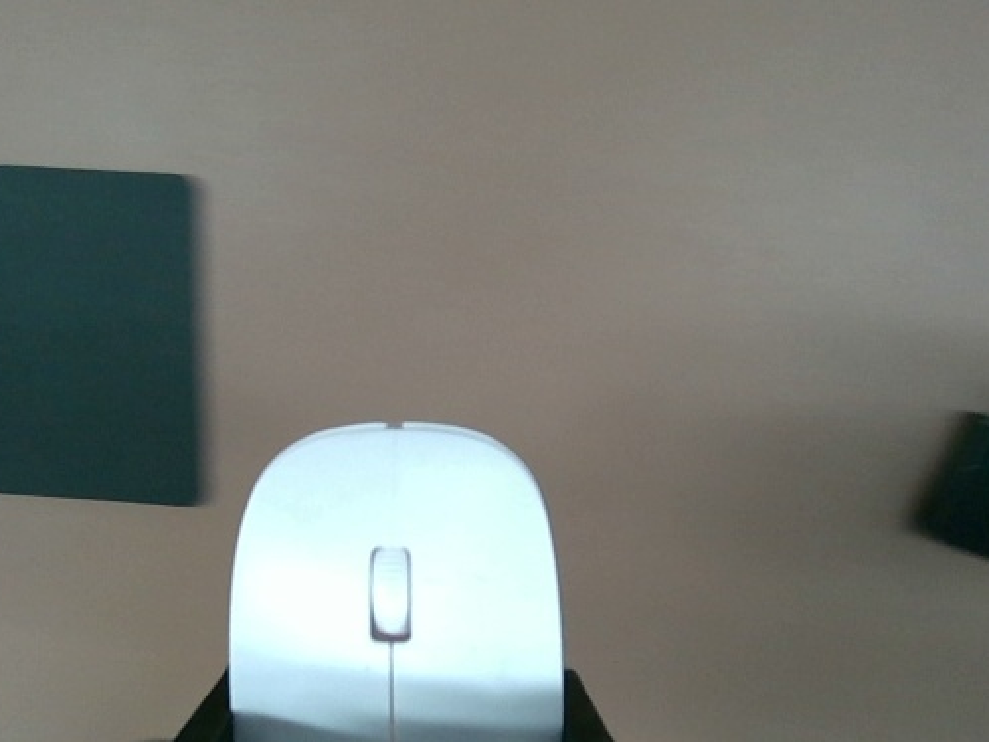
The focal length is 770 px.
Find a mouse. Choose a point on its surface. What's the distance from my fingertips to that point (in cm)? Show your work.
Where the fingertips would meet: at (403, 725), depth ≈ 16.4 cm
Mouse: at (398, 636), depth ≈ 13.4 cm
Forward = object depth - fingertip depth = 13.4 - 16.4 = -3.0 cm
Right of the fingertips ≈ 0.1 cm
Down from the fingertips ≈ -2.7 cm
Straight-line distance = √(forward² + right² + down²) = √((-3.0)² + 0.1² + (-2.7)²) = 4.0 cm
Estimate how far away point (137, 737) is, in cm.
55.2
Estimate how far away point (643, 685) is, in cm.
52.7
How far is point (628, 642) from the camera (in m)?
0.519
